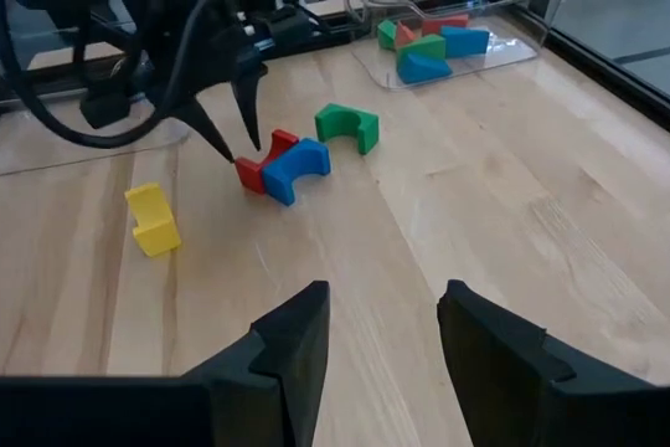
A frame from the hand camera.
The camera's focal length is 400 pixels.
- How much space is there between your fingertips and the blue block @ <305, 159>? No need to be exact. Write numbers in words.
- twenty-nine centimetres
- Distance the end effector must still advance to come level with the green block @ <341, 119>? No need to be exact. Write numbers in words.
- thirty-four centimetres
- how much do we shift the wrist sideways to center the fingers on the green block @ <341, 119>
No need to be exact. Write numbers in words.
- left by two centimetres
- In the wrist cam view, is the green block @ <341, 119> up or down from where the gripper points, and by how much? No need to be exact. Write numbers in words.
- up by one centimetre
